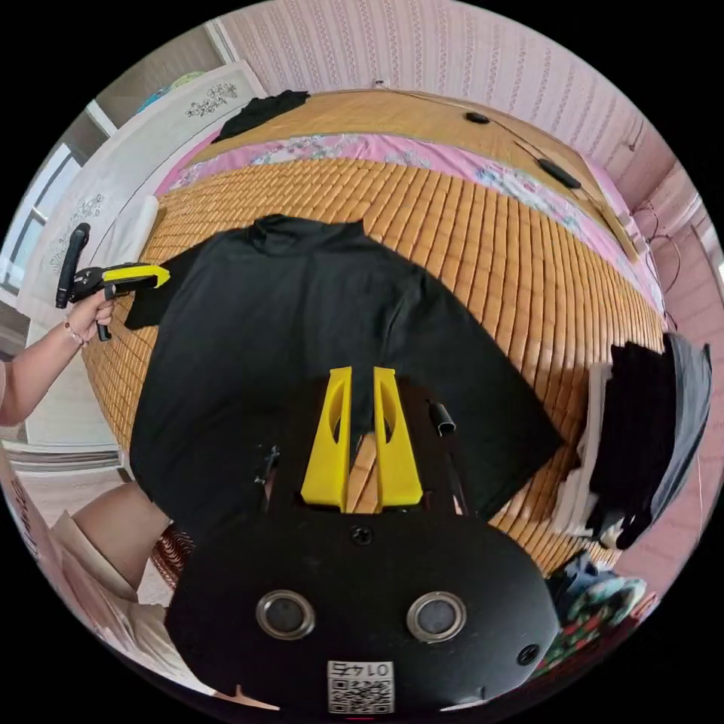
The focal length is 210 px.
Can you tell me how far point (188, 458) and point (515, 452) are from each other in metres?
0.422

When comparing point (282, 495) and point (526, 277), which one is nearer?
point (282, 495)

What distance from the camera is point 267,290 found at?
0.837 ft

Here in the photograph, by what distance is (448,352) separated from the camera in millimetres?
216

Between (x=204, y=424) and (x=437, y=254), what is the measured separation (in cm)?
37.7

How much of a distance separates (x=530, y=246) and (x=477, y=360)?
8.62 inches

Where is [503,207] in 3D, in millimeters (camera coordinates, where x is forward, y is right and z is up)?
(247, 238, 276)

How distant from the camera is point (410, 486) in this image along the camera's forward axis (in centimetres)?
6.0

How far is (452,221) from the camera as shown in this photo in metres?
0.249

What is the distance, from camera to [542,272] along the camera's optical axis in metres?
0.220

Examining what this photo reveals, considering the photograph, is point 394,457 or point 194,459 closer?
point 394,457

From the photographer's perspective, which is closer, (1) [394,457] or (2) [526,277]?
(1) [394,457]

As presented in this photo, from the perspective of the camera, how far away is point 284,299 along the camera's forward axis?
0.817 ft

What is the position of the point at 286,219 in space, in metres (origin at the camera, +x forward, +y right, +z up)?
(0.263, -0.119, 0.229)

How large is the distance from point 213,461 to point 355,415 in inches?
7.79

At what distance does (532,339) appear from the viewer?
20.9 centimetres

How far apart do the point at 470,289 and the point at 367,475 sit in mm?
246

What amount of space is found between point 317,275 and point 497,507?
355 mm

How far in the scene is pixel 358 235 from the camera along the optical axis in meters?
0.245

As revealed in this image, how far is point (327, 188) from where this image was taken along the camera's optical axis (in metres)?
0.284

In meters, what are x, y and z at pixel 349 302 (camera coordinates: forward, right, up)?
(0.237, -0.017, 0.078)
